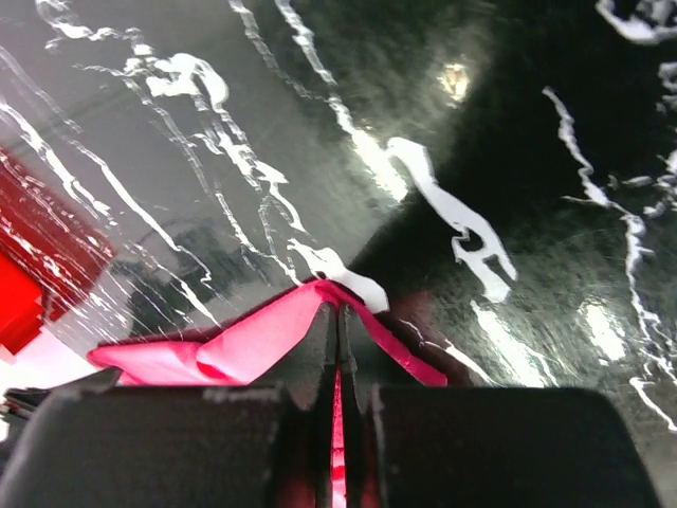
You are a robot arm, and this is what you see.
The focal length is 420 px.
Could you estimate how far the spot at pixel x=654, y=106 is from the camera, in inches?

2.5 inches

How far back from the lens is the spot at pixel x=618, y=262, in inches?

3.4 inches

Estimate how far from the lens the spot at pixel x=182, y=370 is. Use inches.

12.3 inches

